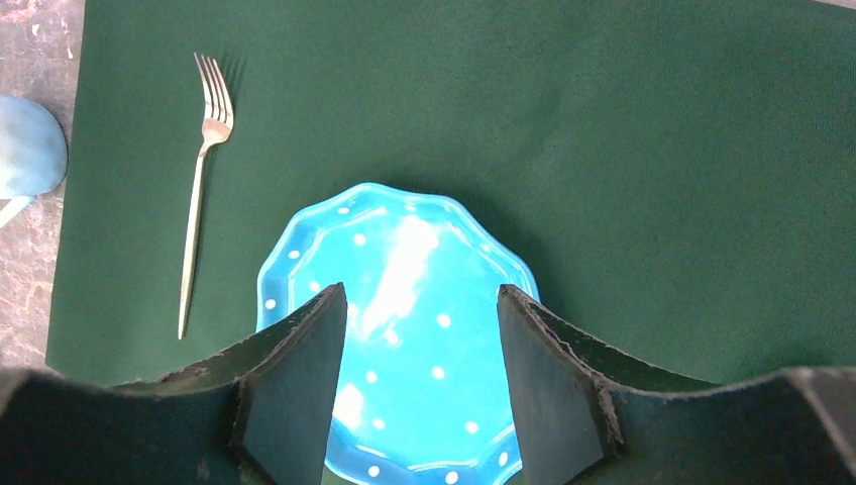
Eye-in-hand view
Prompt: Suppose a camera move to centre the fork located at (216, 131) is too large. Which side of centre will the fork located at (216, 131) end up on, right or left?
Response: Right

Prompt: Trimming one side off the image so that the fork located at (216, 131) is cut out, which side goes, the left or right?
Response: Left

